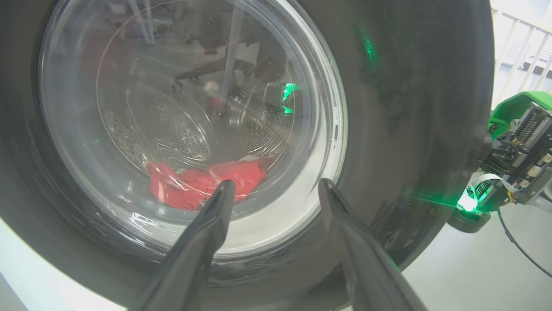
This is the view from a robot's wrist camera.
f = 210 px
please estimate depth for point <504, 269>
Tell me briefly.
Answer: 0.725 m from the camera.
